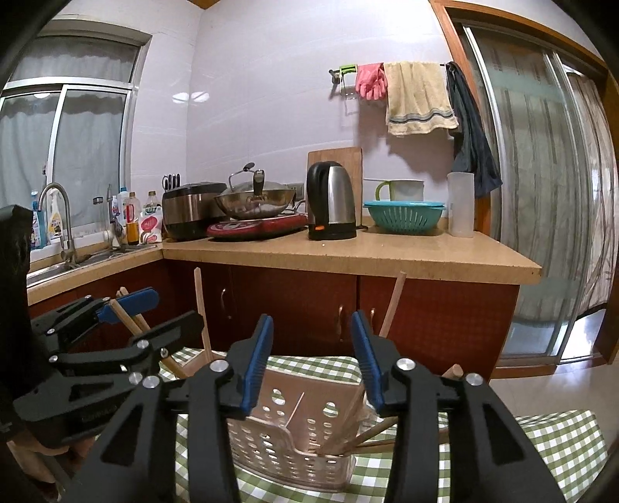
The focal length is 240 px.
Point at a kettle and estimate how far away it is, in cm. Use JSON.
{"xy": [329, 187], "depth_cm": 63.4}
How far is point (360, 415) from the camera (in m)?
0.177
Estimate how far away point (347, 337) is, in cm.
54.1
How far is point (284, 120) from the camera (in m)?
1.046
